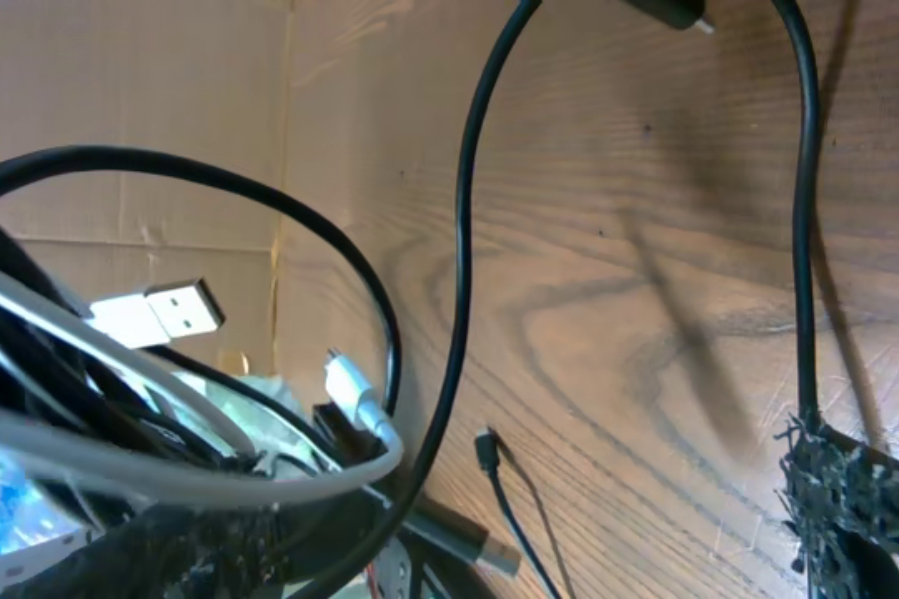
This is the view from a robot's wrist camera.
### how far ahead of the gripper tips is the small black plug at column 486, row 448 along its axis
17.9 centimeters

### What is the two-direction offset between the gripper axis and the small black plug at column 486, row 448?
left 0.9 centimeters, then down 14.0 centimeters

